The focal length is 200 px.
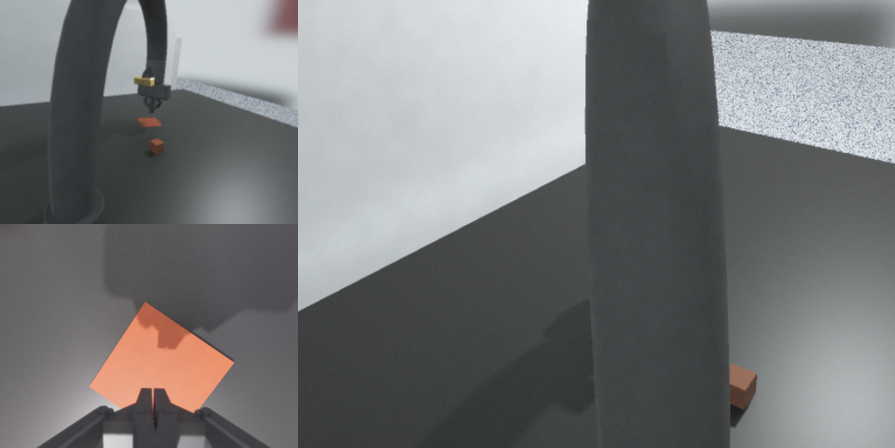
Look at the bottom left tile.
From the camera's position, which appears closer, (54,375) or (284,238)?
(284,238)

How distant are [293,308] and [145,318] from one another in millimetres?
96

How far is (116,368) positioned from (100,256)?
77mm

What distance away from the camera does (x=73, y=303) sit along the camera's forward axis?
0.14 m

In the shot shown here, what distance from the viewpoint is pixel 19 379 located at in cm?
15.2

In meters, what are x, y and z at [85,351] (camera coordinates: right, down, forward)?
(-0.045, 0.011, 0.146)

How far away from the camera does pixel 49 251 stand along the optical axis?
0.14 meters

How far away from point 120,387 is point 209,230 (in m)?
0.12

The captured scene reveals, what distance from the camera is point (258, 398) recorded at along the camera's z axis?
140mm

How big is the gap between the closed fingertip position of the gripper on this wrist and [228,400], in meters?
0.07

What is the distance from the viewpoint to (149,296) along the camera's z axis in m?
0.14

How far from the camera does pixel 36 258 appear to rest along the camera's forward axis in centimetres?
14.1

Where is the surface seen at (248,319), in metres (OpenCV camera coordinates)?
(0.066, -0.011, 0.135)

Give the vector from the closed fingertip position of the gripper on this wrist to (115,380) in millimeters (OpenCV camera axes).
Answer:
(-25, -2, 37)

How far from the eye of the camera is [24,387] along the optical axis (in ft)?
0.50

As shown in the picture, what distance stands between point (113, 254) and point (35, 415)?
131mm

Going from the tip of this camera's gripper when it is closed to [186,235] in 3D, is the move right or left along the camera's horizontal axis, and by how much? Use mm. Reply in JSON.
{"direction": "right", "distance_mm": 22}

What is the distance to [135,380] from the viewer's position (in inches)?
5.62

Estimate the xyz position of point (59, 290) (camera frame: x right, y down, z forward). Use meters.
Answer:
(-0.063, -0.032, 0.142)

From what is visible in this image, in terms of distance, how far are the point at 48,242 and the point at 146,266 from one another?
70 mm

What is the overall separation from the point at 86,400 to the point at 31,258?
4.22 inches

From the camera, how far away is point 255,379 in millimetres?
139
